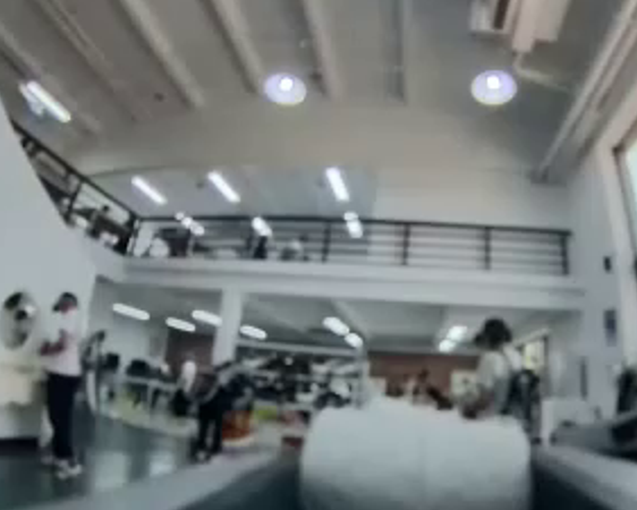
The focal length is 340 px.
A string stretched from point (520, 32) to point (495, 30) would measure 0.66 m.
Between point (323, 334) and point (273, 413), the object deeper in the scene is point (323, 334).
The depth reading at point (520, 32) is 3.16 m.
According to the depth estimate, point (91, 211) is 5.60 m from the camera.
